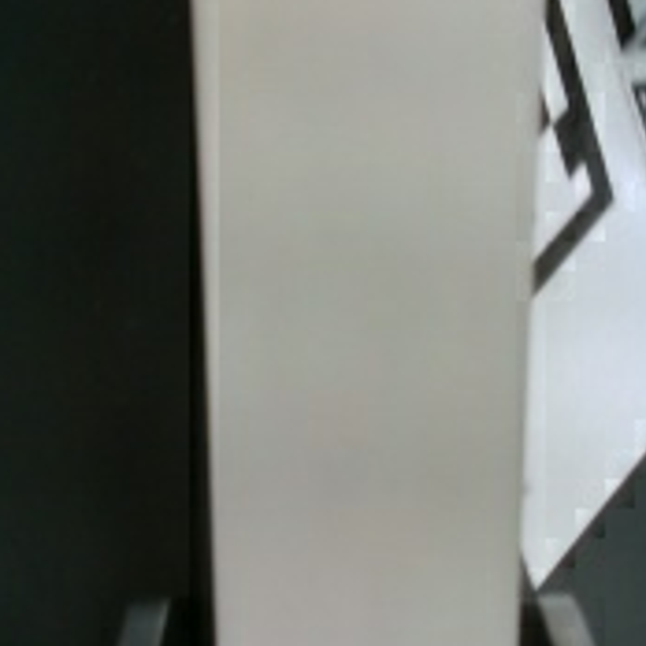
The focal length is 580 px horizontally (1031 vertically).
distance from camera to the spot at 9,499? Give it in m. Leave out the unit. 0.167
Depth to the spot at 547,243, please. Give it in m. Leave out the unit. 0.189
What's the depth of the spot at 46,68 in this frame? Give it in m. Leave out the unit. 0.158
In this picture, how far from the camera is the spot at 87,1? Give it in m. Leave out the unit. 0.158
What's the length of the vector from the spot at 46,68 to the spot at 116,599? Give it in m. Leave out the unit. 0.088
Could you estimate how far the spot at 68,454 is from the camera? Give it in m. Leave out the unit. 0.169
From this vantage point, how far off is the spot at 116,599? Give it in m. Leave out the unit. 0.176
